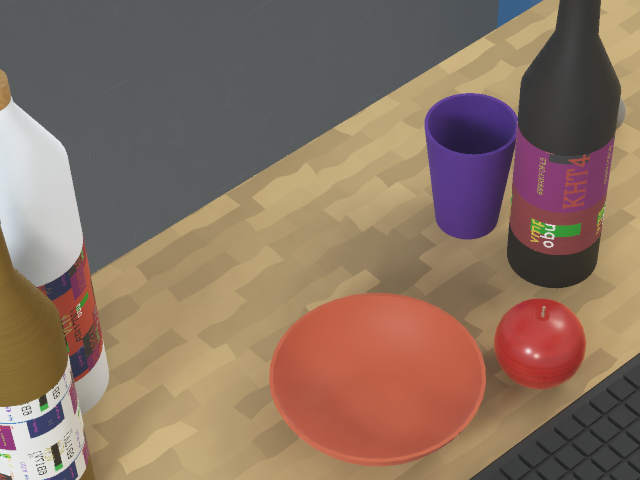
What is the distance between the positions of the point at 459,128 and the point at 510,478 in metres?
0.323

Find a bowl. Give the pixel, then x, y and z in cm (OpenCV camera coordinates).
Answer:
(377,378), at (4.5, 10.9, 127.1)

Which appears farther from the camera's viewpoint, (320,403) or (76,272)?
(320,403)

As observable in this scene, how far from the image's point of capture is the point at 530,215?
128.9 cm

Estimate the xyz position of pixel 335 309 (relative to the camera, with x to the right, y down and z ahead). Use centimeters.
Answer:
(1.2, 5.5, 127.6)

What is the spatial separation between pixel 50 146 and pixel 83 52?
184.0 centimetres

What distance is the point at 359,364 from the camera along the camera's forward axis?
4.200ft

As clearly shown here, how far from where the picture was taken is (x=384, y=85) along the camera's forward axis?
2.822 meters

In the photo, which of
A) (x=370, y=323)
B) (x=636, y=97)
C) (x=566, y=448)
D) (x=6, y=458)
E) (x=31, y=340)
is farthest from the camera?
(x=636, y=97)

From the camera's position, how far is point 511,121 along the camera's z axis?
1330mm

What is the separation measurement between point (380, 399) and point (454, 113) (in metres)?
0.258

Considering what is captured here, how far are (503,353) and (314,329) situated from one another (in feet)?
0.492

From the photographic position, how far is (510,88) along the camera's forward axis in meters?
1.511

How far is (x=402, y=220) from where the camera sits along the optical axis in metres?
1.396

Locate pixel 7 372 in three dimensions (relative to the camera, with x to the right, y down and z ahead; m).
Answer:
(-0.203, 0.086, 1.051)

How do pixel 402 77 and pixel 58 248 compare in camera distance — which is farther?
pixel 402 77

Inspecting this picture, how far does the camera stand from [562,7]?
1166mm

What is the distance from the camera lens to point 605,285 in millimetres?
1337
